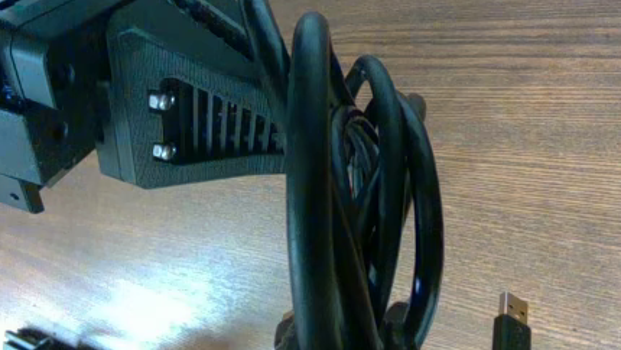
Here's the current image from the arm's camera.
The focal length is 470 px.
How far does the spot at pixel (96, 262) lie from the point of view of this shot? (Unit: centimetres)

about 57.3 centimetres

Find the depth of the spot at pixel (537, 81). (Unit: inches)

about 12.1 inches

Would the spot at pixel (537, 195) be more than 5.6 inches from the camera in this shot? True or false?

true

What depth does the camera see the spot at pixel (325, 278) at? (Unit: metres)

about 0.070 metres

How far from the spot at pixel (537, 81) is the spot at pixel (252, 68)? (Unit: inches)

about 9.4 inches

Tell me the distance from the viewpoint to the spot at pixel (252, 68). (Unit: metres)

about 0.148 metres

